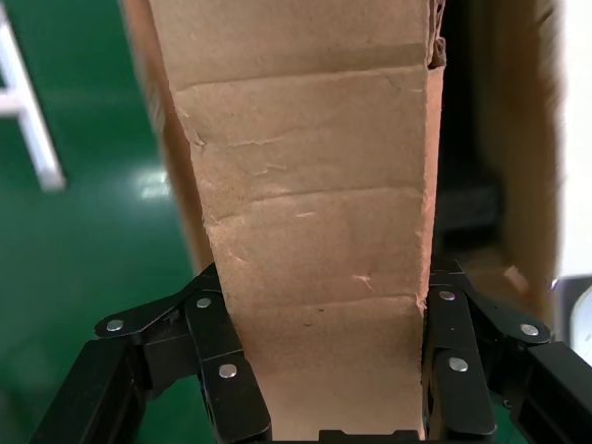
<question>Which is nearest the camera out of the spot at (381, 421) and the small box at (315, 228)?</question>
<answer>The small box at (315, 228).</answer>
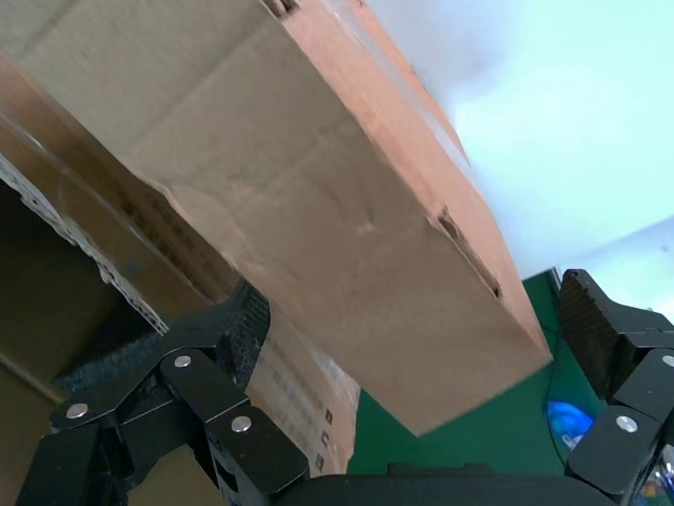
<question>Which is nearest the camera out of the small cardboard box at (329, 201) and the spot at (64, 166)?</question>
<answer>The small cardboard box at (329, 201).</answer>
